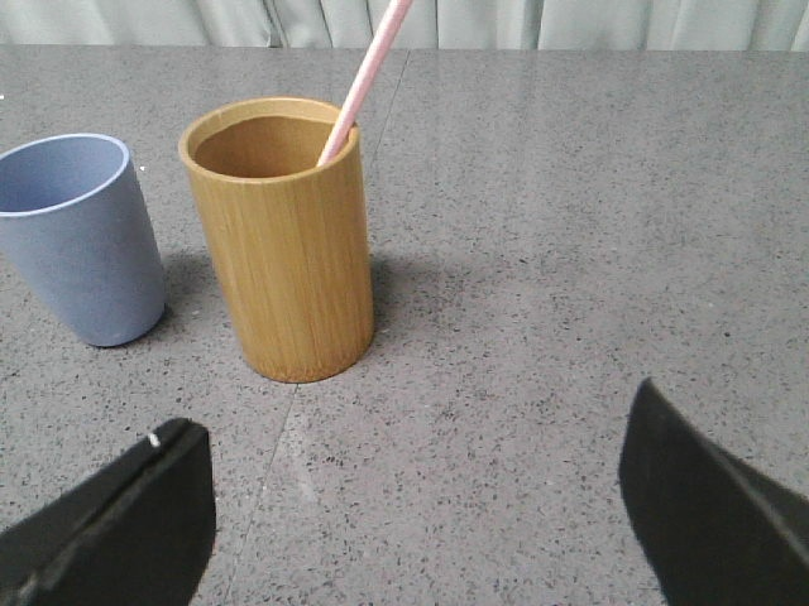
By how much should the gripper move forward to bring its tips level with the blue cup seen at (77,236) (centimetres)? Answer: 19.9 centimetres.
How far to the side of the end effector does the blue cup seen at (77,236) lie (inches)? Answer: 6.4 inches to the left.
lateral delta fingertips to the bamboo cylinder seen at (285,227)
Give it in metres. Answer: 0.055 metres to the left.
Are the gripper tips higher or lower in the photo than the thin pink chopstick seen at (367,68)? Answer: Lower.
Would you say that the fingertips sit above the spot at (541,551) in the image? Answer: Yes.
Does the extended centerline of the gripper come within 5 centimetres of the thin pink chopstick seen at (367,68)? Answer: No.
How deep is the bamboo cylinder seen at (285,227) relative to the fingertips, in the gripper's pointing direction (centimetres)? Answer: 17.0 centimetres.
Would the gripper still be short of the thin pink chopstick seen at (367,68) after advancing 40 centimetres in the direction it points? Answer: No.
